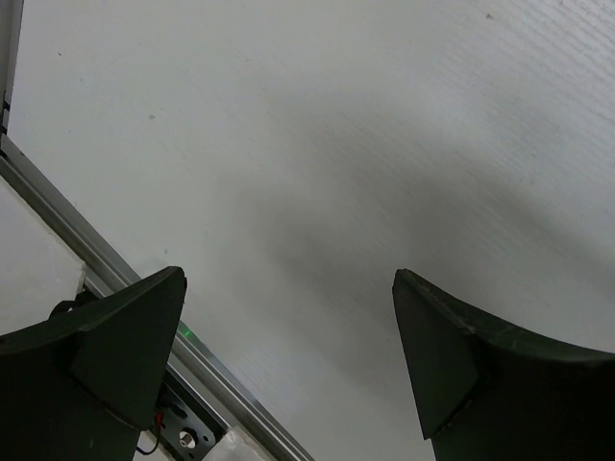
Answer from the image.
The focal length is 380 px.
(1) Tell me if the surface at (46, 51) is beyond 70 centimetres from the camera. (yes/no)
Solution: no
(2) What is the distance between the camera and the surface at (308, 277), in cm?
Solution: about 24.6 centimetres
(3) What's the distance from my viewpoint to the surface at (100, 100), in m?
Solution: about 0.290 metres
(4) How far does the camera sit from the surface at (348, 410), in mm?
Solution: about 265 millimetres
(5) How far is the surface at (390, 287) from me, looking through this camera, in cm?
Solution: about 22.1 centimetres
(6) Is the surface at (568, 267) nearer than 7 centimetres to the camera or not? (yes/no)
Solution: no
